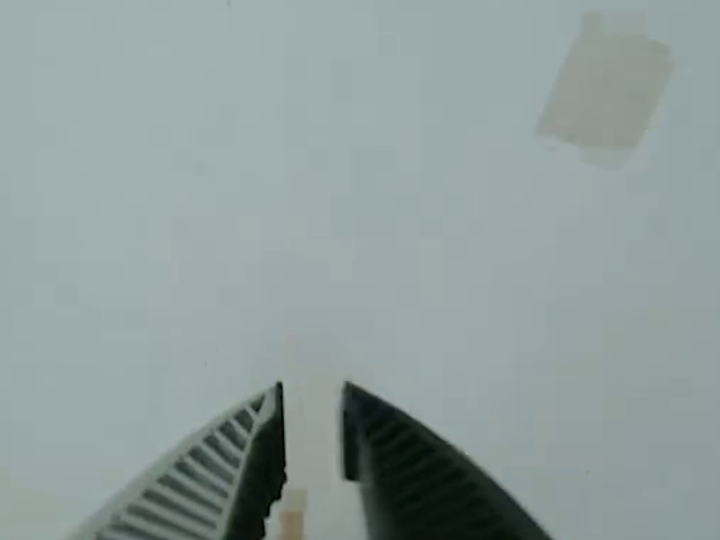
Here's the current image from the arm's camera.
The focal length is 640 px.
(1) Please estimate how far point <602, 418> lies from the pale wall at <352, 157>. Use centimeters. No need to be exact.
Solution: 25
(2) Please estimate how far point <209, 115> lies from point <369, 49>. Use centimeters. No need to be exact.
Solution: 8
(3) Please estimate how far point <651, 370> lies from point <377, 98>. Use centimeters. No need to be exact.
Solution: 25
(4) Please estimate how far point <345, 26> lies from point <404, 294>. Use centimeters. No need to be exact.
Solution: 14
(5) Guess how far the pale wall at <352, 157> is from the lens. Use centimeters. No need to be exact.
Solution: 32
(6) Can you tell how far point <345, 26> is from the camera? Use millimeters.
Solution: 293
